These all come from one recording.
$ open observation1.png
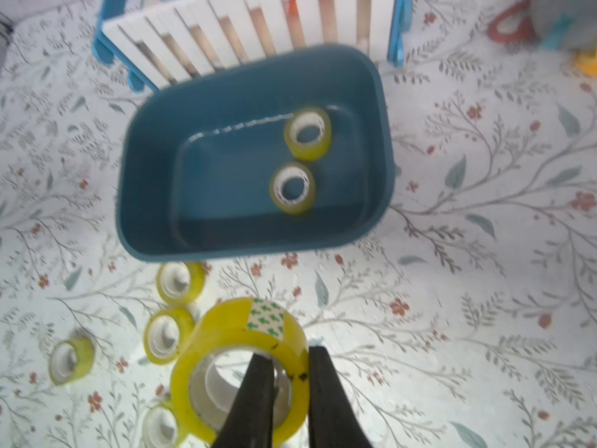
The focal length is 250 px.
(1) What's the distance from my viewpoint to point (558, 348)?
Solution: The camera is 7.6 inches from point (558, 348).
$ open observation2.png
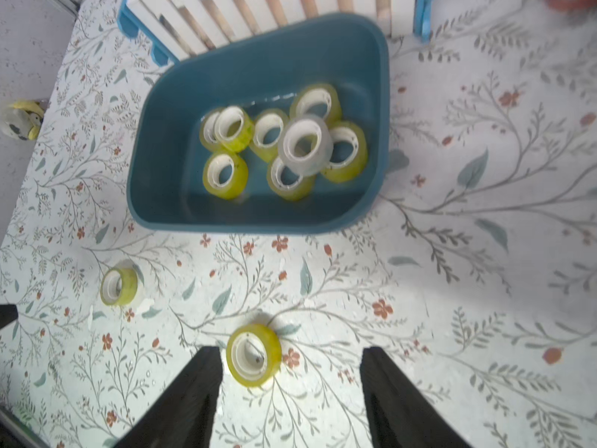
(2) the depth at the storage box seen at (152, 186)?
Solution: The camera is 10.4 inches from the storage box seen at (152, 186).
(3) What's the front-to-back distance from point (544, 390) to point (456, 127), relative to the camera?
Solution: Point (456, 127) sits 1.8 inches further back.
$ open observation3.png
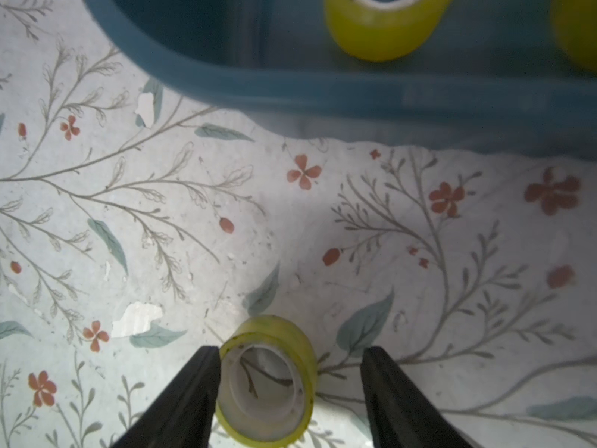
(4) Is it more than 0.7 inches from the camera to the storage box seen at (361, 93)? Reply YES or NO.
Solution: YES.
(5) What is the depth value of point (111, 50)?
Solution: About 5.0 inches.
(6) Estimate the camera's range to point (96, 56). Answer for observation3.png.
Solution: Roughly 5.1 inches from the viewpoint.
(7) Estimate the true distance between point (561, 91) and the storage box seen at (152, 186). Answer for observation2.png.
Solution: About 14.3 inches, straight-line.
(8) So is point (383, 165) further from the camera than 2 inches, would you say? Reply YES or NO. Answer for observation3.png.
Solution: YES.
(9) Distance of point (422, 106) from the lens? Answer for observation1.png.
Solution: Maybe 10.0 inches.
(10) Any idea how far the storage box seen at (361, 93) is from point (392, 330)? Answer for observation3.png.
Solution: They're about 3.7 inches apart.
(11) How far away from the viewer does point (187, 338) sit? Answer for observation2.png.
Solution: Depth: 10.4 inches.
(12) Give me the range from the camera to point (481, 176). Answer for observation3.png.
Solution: Point (481, 176) sits about 4.0 inches away.
